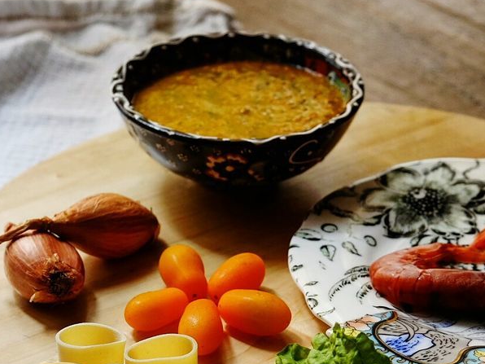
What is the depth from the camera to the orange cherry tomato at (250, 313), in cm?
59.5
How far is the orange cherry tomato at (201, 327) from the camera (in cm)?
59.1
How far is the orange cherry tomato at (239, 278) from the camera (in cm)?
61.8
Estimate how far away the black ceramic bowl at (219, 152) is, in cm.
66.3
